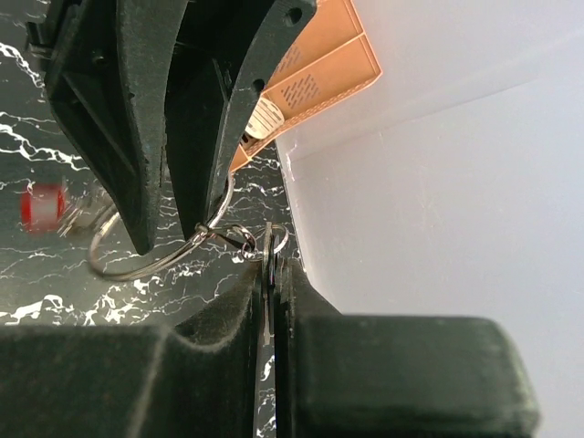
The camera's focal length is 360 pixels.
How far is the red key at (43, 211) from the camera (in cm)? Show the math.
Physical span ~ 6.0 cm
Opposite edges: (43, 183), (43, 231)
Apparent span = 231 - 183 = 48 px
Depth = focal length * physical span / apparent span = 360 * 6.0 / 48 = 45.0 cm
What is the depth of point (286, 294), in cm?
10.2
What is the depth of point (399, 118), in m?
0.701
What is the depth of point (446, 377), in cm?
3.4
